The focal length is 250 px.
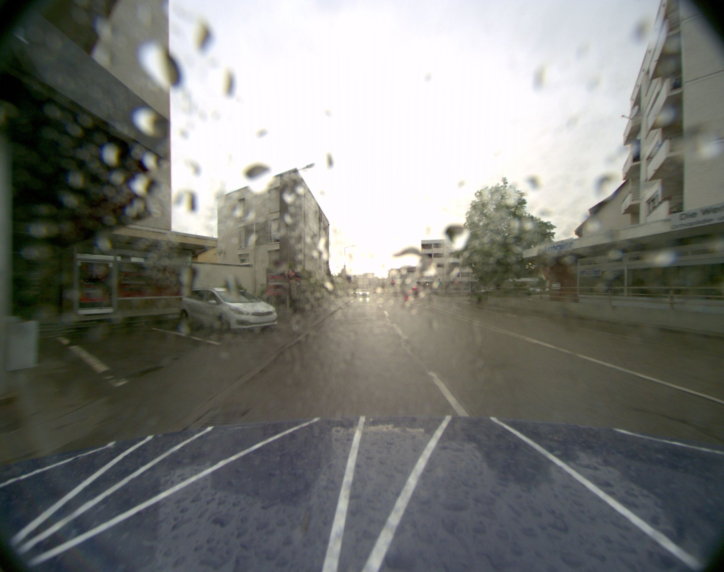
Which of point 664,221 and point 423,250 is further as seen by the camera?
point 423,250

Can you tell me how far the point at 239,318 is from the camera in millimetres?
7919

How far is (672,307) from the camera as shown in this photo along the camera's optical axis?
9.48 metres

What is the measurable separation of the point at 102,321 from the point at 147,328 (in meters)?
1.26

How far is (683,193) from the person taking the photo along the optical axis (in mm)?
13292

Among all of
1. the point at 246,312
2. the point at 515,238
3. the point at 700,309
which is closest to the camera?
the point at 246,312

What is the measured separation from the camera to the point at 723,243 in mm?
9247

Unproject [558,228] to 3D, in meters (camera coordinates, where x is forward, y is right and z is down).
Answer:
(27.12, 20.84, -6.46)

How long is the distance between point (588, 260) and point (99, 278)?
24494mm

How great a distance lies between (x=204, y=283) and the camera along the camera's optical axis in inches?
850

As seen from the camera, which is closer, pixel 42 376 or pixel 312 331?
pixel 42 376

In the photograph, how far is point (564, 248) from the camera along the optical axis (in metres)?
14.9

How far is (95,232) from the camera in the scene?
15.4 ft

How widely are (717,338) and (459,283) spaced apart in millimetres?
55475

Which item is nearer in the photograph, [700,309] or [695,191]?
[700,309]

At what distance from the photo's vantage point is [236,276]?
23.8 m

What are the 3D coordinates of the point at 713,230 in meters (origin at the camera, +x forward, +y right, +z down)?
(8.91, 12.27, -2.03)

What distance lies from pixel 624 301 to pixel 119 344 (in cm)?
2098

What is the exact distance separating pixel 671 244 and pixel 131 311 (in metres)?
23.5

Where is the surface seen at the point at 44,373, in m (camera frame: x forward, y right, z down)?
(4.60, -5.78, 1.54)

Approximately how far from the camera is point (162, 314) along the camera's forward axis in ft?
36.2

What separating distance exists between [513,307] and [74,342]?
23.6 m

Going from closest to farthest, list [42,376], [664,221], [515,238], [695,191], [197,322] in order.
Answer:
[42,376] → [197,322] → [695,191] → [664,221] → [515,238]
